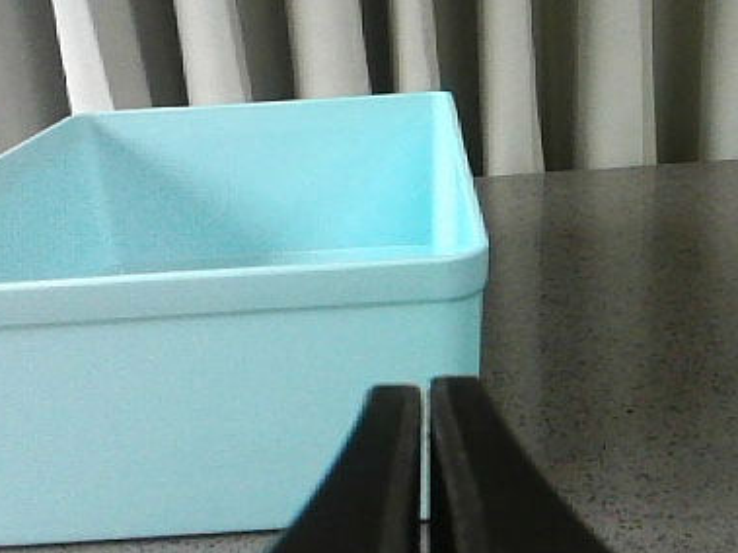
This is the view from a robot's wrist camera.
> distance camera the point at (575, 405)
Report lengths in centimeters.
41 centimetres.
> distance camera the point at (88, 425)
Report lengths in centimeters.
33 centimetres.
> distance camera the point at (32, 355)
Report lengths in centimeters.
32 centimetres.
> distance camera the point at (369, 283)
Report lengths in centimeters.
30 centimetres.
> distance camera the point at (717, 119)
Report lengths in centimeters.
73 centimetres.
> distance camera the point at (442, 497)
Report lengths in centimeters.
10 centimetres.
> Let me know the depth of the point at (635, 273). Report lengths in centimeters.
54 centimetres.
